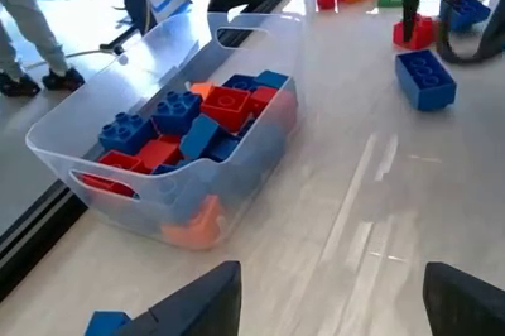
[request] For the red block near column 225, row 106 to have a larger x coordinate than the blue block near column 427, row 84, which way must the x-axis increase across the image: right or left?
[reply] Left
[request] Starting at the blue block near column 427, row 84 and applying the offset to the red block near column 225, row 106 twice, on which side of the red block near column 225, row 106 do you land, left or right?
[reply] Left
